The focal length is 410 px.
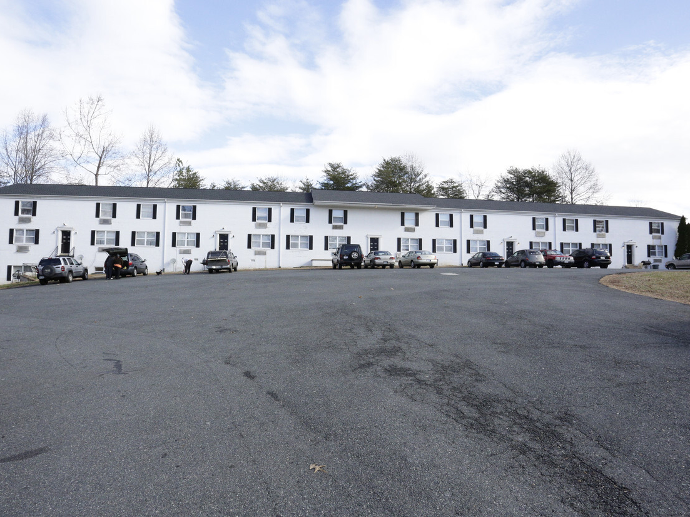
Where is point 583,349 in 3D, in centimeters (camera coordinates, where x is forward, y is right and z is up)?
(654, 385, -147)

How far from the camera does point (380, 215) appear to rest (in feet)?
131

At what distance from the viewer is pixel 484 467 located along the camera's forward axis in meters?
3.19

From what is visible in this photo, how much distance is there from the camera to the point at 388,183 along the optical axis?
5639cm

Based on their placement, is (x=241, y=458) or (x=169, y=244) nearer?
(x=241, y=458)

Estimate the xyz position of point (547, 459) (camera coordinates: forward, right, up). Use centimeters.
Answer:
(329, 165, -164)

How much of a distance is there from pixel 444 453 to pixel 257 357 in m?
3.75

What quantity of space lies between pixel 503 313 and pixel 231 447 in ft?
25.5

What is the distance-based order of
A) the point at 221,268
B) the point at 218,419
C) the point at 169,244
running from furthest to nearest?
the point at 169,244, the point at 221,268, the point at 218,419

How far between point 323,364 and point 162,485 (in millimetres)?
3177

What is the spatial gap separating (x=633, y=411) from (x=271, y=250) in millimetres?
34791

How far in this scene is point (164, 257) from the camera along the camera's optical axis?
118ft

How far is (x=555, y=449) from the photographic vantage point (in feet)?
11.3

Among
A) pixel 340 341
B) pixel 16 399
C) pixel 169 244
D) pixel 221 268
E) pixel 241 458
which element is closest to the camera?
pixel 241 458

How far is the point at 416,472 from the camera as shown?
10.2 ft

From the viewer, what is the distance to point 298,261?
37.8 m

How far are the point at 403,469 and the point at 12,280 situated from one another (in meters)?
42.0

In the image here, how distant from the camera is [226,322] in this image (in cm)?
924

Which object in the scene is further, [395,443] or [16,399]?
[16,399]

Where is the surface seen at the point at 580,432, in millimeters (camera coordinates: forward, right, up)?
(3739, 2175, -1614)

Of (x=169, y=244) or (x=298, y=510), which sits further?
(x=169, y=244)

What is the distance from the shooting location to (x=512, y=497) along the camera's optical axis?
2.81 meters

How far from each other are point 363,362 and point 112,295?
13.0 meters
